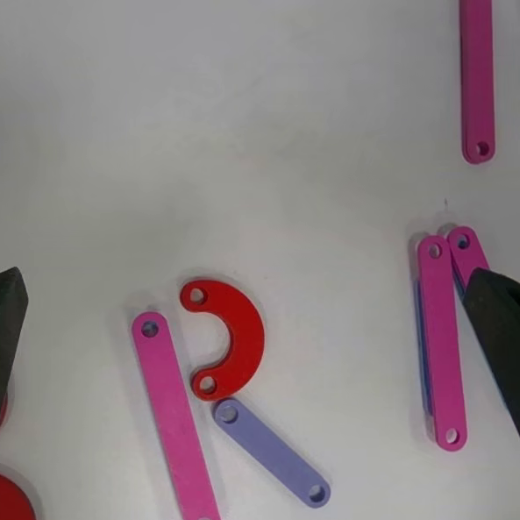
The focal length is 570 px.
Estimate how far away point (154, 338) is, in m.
0.31
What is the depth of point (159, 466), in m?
0.32
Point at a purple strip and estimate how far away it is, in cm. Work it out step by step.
Location: (271, 452)
Edge pixels: (217, 402), (326, 502)
Apparent span = sqrt((326 - 217)^2 + (502 - 402)^2) = 148 px
Physical span ≈ 9.0 cm
Depth = focal length * physical span / apparent span = 570 * 9.0 / 148 = 34.7 cm
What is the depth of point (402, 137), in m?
0.35
